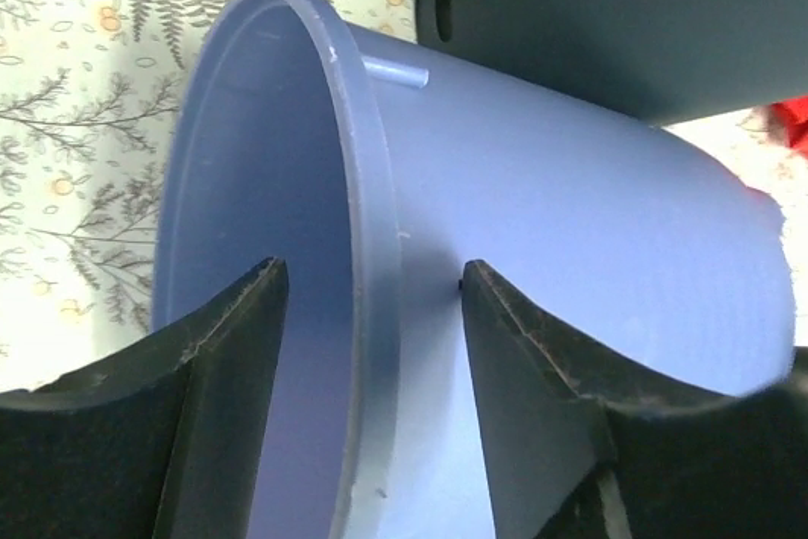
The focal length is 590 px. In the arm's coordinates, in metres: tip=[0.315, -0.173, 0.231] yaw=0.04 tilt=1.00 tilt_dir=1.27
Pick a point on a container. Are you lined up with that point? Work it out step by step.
Container: pixel (313, 181)
Going straight down, the gripper lands at: (371, 272)
Gap right in the image ≈ 0.027 m (measured parallel to the ground, though from here the point appears left of the landing spot)
Gap up in the image ≈ 0.031 m
Image right, in the arm's axes = (cos(yaw), sin(yaw)) = (cos(0.04), sin(0.04)) = (0.999, 0.040)
Image up, in the arm's axes = (-sin(yaw), cos(yaw)) = (-0.040, 0.999)
Move = gap right × image right + gap up × image up = 0.027 × (0.999, 0.040) + 0.031 × (-0.040, 0.999) = (0.026, 0.032) m
Target = tip + move = (0.315, -0.173) + (0.026, 0.032) = (0.341, -0.141) m
Length of the move = √(0.026² + 0.032²) = 0.041 m
Lined up (within 0.02 m)? 0.041 ≥ 0.02, so no
